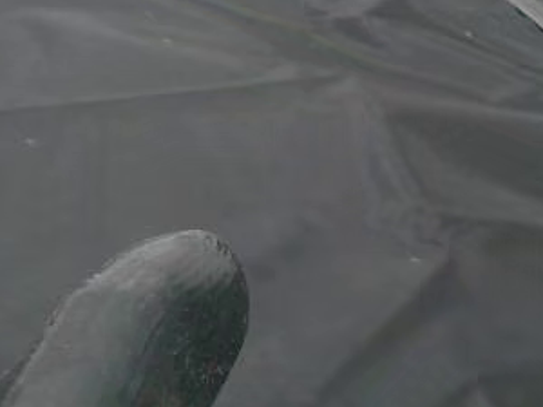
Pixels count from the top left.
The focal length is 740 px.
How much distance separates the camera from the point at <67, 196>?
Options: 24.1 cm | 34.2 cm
24.1 cm
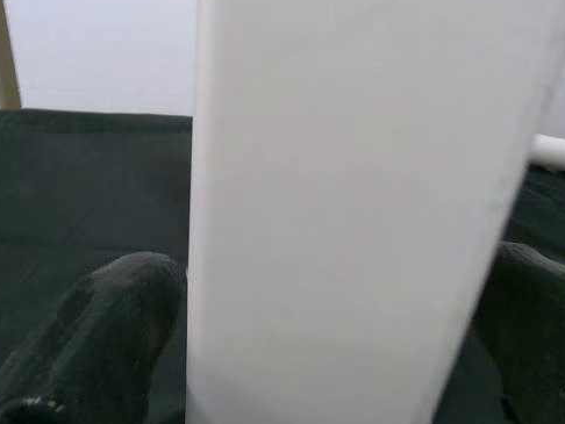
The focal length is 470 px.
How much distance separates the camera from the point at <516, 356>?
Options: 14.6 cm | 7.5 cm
7.5 cm
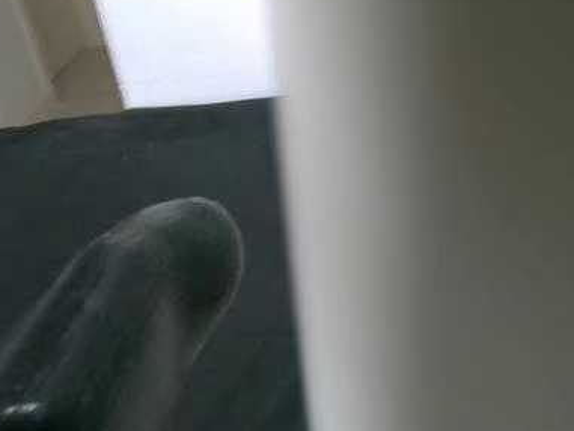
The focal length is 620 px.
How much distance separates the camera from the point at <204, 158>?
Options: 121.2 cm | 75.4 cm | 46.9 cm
46.9 cm
